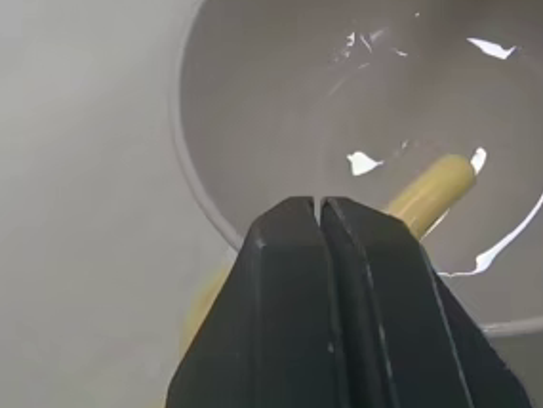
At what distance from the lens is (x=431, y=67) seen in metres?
0.221

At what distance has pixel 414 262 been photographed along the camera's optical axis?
7.3 cm

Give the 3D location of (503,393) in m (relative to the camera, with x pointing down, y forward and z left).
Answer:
(0.016, 0.063, -0.019)

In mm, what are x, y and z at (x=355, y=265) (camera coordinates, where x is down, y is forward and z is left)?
(6, 72, -8)

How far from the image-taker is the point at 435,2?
21.7 cm

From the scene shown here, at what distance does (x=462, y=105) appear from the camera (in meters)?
0.217

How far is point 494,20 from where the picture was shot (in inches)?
8.44

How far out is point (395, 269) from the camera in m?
0.071

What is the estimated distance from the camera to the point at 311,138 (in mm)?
215

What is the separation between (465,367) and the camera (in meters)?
0.064

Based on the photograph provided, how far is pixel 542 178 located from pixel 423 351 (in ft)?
0.498

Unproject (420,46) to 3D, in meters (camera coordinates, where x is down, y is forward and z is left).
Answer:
(-0.047, 0.221, -0.044)

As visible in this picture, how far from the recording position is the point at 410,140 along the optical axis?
0.218 metres
